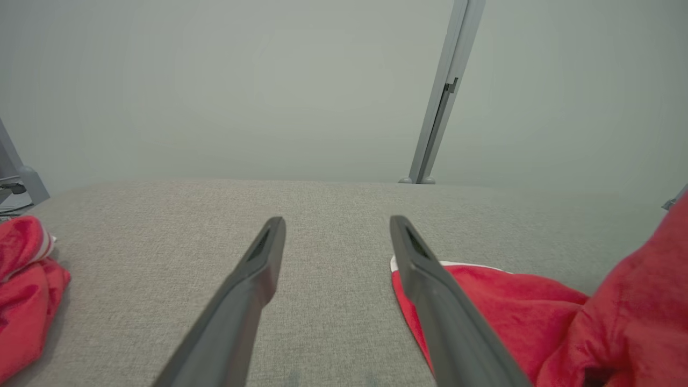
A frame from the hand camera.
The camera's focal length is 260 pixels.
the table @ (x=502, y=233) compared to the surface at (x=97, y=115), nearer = the table @ (x=502, y=233)
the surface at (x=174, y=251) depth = 24 cm
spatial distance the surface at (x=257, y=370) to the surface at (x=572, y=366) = 19 cm
